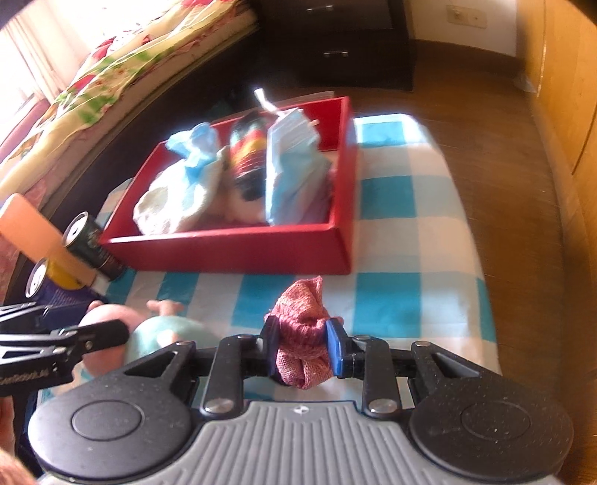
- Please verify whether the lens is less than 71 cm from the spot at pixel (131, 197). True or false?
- True
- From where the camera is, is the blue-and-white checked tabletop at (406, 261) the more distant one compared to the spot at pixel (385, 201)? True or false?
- False
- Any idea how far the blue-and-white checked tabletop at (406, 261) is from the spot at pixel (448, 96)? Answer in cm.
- 90.0 cm
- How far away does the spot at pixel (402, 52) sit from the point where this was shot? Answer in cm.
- 69.0 cm
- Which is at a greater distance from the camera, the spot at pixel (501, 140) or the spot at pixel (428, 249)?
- The spot at pixel (501, 140)
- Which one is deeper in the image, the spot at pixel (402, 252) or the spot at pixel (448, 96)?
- The spot at pixel (448, 96)
